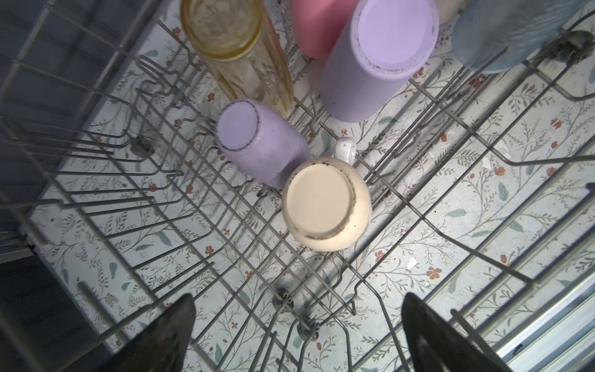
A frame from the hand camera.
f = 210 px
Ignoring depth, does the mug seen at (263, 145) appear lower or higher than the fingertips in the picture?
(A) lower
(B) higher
(B)
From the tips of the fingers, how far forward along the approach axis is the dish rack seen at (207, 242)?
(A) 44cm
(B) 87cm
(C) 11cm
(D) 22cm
(D)
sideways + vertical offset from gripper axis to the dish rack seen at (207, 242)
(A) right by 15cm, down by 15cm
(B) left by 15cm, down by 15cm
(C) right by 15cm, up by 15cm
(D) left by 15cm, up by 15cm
(B)
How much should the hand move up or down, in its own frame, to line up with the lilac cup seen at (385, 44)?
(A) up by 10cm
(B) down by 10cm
(A)
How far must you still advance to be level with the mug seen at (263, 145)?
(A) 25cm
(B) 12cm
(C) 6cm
(B)
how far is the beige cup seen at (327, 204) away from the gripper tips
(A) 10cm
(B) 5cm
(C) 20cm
(A)
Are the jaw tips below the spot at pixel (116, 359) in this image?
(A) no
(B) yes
(A)
